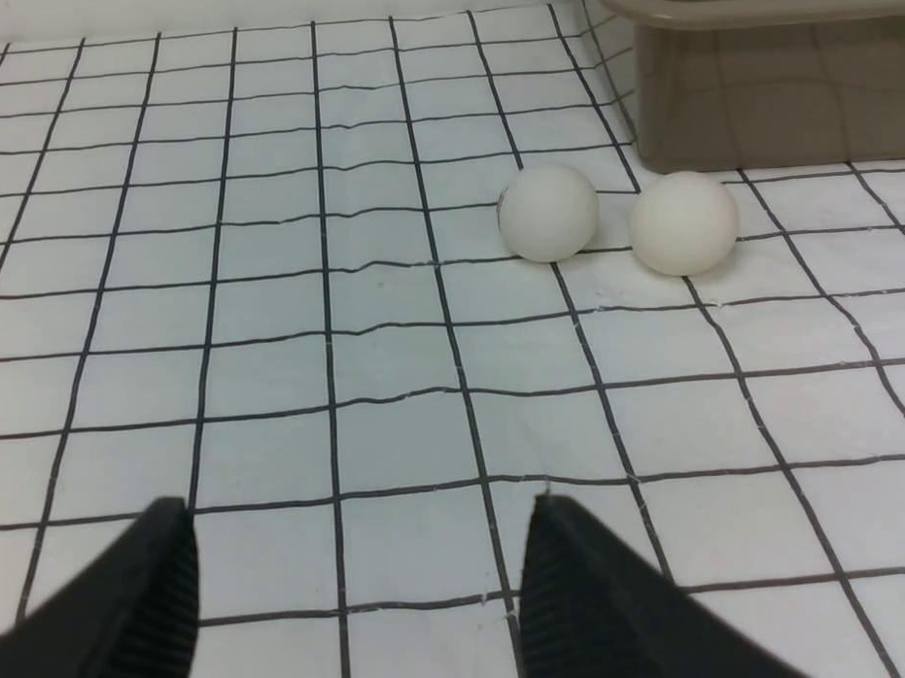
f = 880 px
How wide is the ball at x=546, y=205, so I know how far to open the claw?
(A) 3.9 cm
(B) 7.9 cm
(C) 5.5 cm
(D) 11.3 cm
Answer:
(A) 3.9 cm
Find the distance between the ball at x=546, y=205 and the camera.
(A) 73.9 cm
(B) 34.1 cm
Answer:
(B) 34.1 cm
